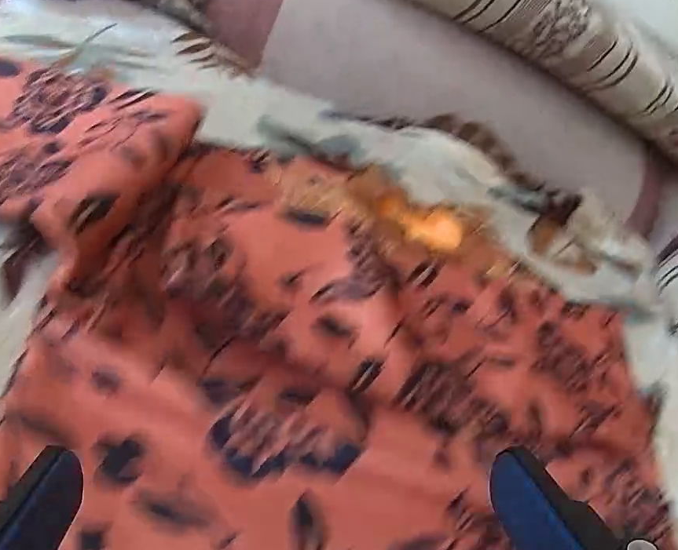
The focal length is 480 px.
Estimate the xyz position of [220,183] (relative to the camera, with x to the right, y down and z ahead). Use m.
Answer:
(-0.082, -0.065, 0.326)

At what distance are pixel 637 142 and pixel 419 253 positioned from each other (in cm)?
57.9

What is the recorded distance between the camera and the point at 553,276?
1.680ft

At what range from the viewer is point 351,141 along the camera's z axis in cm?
49.7

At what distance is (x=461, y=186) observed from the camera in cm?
55.4

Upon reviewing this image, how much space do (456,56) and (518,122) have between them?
0.414 feet

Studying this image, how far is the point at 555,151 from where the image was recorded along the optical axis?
64.1 centimetres

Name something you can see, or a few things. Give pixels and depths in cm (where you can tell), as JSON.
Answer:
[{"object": "orange floral garment", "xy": [286, 400]}, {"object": "striped bolster", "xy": [545, 8], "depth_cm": 47.3}]

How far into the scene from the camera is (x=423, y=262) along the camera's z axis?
36.2 centimetres

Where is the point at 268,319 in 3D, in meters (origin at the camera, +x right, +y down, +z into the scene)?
(-0.036, 0.023, 0.245)

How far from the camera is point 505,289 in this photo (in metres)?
0.391

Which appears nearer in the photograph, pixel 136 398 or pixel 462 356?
pixel 136 398

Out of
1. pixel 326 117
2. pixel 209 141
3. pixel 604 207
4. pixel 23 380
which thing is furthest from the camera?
pixel 604 207

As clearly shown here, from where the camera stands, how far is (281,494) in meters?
0.178

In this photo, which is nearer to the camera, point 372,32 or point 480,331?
point 480,331

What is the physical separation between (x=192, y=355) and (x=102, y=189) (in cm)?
9.1

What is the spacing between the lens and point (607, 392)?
0.365m

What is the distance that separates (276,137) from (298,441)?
314 mm
